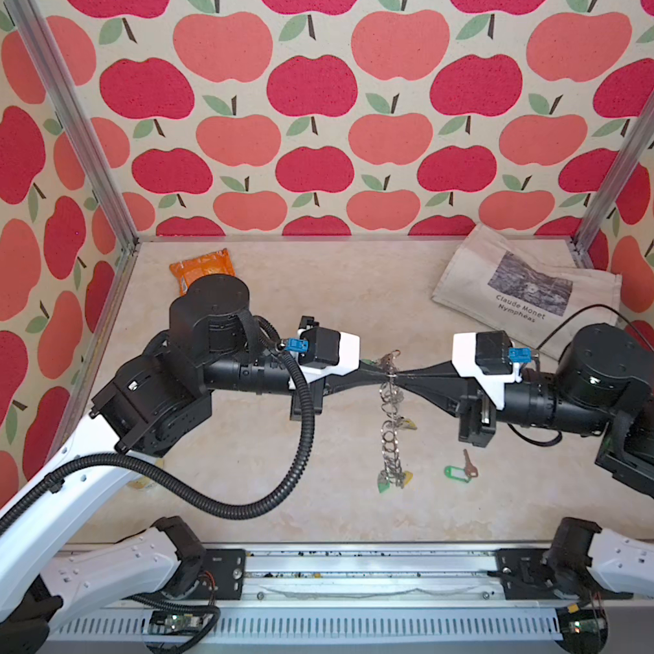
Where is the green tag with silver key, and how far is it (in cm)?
(465, 474), 84.9 cm
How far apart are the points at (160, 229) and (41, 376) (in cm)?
49.1
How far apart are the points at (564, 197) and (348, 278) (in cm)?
57.7
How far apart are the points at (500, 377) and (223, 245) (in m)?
0.871
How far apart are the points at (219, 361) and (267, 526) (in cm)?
47.2
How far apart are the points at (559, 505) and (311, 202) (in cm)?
83.6
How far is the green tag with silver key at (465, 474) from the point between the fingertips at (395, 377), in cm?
44.6
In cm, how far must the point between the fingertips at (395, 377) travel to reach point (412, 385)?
1.9
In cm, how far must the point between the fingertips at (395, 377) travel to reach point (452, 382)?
6.5
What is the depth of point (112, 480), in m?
0.419
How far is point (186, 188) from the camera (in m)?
1.183
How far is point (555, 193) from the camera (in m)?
1.179
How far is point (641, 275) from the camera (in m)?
1.032
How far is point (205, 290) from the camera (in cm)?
43.7
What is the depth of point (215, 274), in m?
0.450
